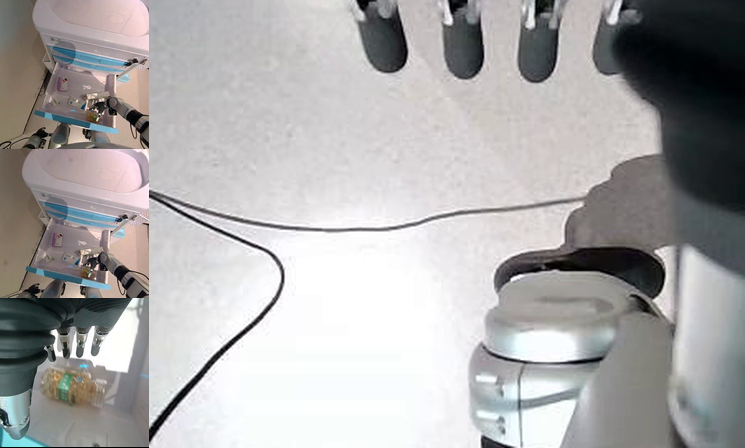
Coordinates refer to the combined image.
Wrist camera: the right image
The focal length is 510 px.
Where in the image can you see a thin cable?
(205, 227)

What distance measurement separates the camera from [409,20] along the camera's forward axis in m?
0.64

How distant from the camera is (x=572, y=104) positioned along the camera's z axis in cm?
60.1

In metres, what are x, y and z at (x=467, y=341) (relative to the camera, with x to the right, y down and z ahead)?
(0.024, 0.136, 0.580)

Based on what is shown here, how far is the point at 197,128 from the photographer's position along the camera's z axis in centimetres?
65.5

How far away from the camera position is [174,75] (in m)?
0.67

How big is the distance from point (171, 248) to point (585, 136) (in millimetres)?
506

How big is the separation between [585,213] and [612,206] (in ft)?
0.11

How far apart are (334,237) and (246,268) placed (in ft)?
0.36

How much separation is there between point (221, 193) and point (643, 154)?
50.2 cm

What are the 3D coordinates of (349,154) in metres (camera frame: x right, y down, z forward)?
(-0.114, -0.082, 0.627)

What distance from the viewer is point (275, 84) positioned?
2.133ft

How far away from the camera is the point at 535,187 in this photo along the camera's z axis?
0.59 m

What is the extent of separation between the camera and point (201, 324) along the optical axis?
620 mm

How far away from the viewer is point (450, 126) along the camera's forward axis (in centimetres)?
61.7
